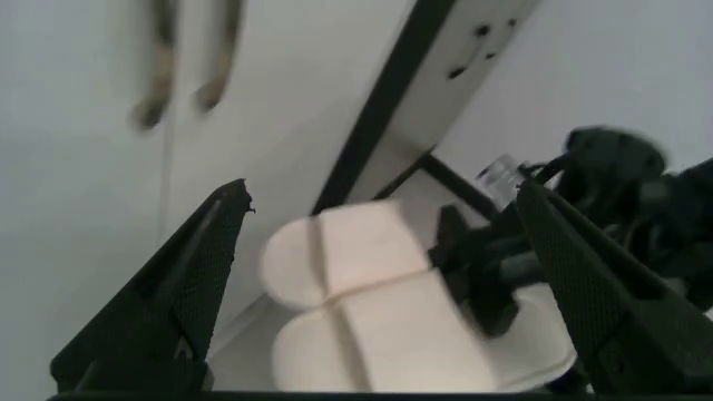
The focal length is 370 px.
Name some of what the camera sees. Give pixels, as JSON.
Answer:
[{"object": "white slippers", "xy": [357, 295]}]

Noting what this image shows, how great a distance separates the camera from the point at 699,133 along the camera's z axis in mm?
856

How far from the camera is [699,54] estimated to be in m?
0.80
